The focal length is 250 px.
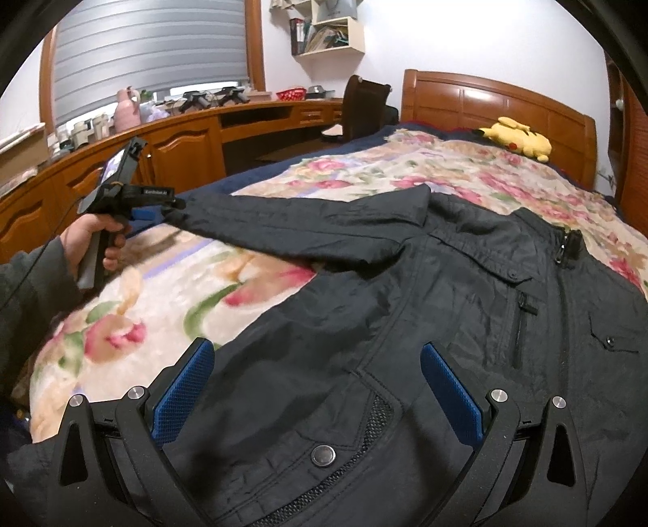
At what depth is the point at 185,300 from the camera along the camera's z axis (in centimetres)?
23.4

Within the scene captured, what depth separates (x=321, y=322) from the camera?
185 mm

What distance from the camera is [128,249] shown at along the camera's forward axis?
328 mm

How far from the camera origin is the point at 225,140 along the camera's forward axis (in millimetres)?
1012

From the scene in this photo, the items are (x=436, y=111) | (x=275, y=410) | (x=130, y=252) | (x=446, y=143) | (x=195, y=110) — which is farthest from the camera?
(x=436, y=111)

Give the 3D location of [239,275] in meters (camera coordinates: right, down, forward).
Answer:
(-0.086, 0.008, 0.266)

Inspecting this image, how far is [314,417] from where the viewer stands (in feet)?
0.437

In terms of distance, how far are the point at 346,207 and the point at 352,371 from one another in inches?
9.95

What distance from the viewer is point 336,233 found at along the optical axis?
0.288 meters

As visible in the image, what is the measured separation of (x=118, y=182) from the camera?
0.240 m

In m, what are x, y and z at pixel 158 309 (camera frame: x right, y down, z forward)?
(-0.165, 0.042, 0.220)

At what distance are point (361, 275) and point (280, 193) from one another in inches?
12.45

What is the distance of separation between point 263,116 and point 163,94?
26.00 inches

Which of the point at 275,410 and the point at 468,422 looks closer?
the point at 468,422

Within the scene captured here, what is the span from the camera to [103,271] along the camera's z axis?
243mm

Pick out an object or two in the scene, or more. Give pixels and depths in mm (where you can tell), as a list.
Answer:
- floral blanket (162,300): 232 mm
- snap button (323,454): 111 mm
- yellow plush toy (516,138)
- black jacket (425,324): 185 mm
- wooden headboard (506,106)
- dark chair (365,106): 1065 mm

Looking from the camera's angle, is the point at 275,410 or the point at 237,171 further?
the point at 237,171

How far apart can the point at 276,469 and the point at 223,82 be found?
188.6 centimetres
